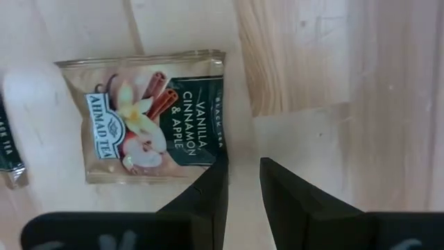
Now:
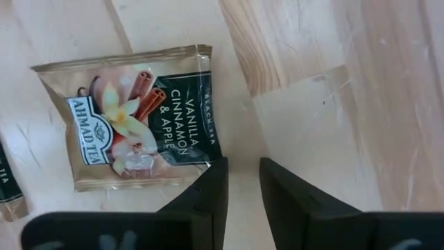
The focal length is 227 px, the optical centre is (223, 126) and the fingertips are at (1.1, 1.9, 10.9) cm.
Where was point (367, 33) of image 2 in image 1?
[376, 76]
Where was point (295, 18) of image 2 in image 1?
[309, 47]
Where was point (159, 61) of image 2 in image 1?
[173, 63]
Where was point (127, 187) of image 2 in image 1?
[134, 183]
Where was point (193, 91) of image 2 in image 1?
[205, 94]
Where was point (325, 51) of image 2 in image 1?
[332, 85]
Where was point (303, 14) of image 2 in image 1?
[319, 44]
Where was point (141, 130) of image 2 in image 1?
[152, 129]
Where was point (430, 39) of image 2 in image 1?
[436, 94]
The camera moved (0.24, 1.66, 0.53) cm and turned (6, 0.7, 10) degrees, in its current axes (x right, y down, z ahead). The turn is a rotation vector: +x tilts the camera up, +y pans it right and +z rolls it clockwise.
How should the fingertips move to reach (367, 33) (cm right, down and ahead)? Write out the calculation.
Same point in image 1: (376, 76)
Lens distortion: small
With the camera's turn undone = (376, 76) rotated by (-6, -0.7, -10) degrees = (360, 76)
Shift in y = 76 - 33 = 43 px
Pixels from centre = 76 - 126 = -50 px
Depth = (focal length · move down - pixels from centre · move ahead) / shift = (227 · 1.66 - (-50) · 0.53) / 43 = (376.82 - (-26.5)) / 43 = 403.32 / 43 = 9.4 cm
Right of the camera = (x - centre x) · depth / focal length = (367 - 223) · 9.4 / 227 = 6.0 cm
Down from the camera = (y - centre y) · depth / focal length = (33 - 126) · 9.4 / 227 = -3.9 cm
Offset = (right, down, depth) - fingertips = (6.0, -3.9, 9.4) - (1.1, 1.9, 10.9) = (4.9, -5.8, -1.5) cm
If I closed now, would that point be between the fingertips? no
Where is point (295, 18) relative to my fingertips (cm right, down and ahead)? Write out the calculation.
Same point in image 1: (309, 47)
Lens distortion: small
With the camera's turn undone = (309, 47) rotated by (-6, -0.7, -10) degrees = (291, 60)
Shift in y = 60 - 18 = 42 px
Pixels from centre = 60 - 126 = -66 px
Depth = (focal length · move down - pixels from centre · move ahead) / shift = (227 · 1.66 - (-66) · 0.53) / 42 = (376.82 - (-34.98)) / 42 = 411.8 / 42 = 9.8 cm
Right of the camera = (x - centre x) · depth / focal length = (295 - 223) · 9.8 / 227 = 3.1 cm
Down from the camera = (y - centre y) · depth / focal length = (18 - 126) · 9.8 / 227 = -4.7 cm
Offset = (right, down, depth) - fingertips = (3.1, -4.7, 9.8) - (1.1, 1.9, 10.9) = (2.0, -6.6, -1.1) cm
If I closed now, would that point be between the fingertips? no
